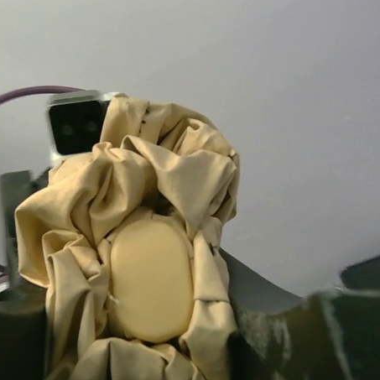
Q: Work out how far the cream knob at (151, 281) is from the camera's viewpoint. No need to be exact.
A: It's 0.08 meters away.
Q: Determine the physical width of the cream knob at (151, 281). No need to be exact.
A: 0.02 meters, roughly.
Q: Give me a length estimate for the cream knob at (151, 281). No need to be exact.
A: Approximately 0.03 meters.
